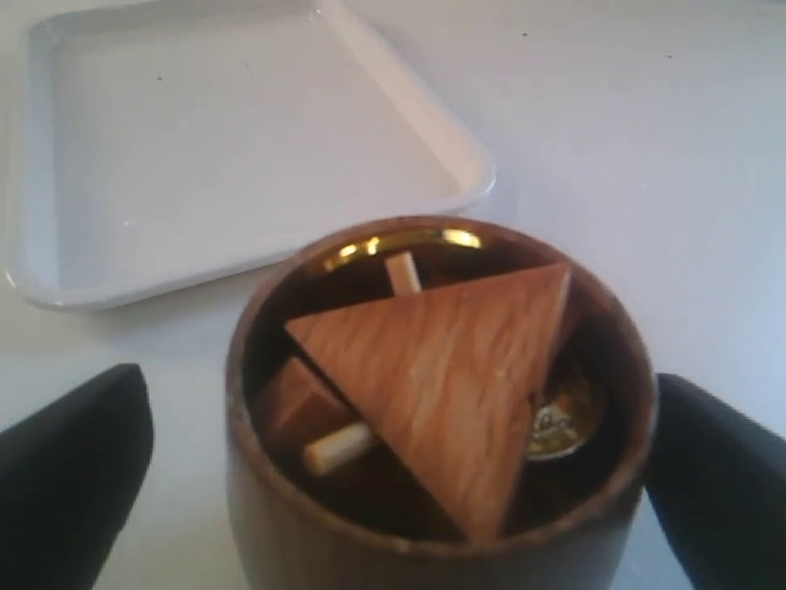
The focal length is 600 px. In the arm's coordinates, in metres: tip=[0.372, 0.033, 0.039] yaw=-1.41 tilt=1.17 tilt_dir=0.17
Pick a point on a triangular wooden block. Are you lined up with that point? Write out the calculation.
Triangular wooden block: at (455, 370)
Spot straight below the gripper: (399, 439)
Error right in the image ≈ 0.008 m
Error up in the image ≈ -0.009 m (measured parallel to the ground, though from here the point appears above the landing spot)
Image right, in the arm's axes = (cos(yaw), sin(yaw)) = (cos(-1.41), sin(-1.41)) = (0.160, -0.987)
Image up, in the arm's axes = (-sin(yaw), cos(yaw)) = (0.987, 0.160)
Move = error right * image right + error up * image up = 0.008 * (0.160, -0.987) + (-0.009) * (0.987, 0.160) = (-0.008, -0.009) m
New position = tip + move = (0.372, 0.033) + (-0.008, -0.009) = (0.364, 0.024) m
Distance to move = sqrt((-0.008)^2 + (-0.009)^2) = 0.012 m
Lined up (within 0.02 m)? 0.012 < 0.02, so yes
